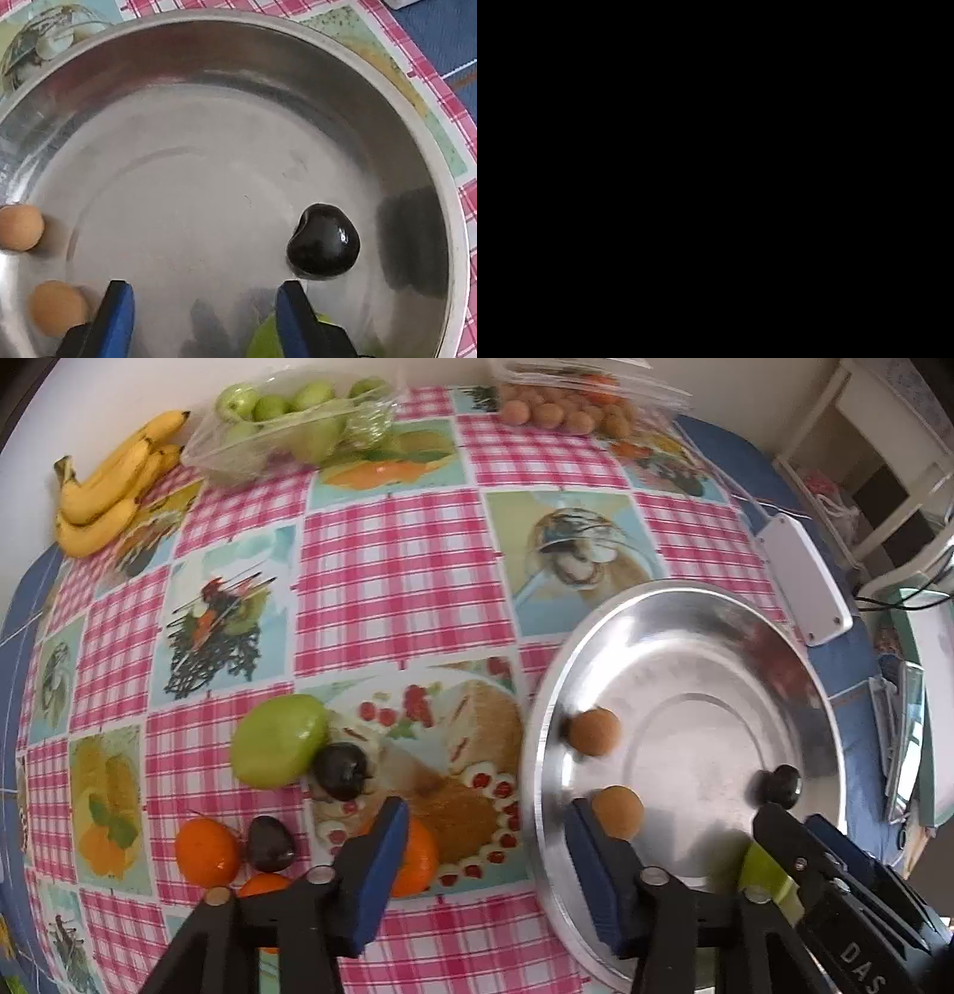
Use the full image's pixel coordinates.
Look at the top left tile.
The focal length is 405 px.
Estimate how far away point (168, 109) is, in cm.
20.5
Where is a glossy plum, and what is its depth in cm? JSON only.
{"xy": [322, 241], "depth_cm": 15.0}
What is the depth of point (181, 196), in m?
0.192
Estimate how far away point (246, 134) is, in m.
0.193
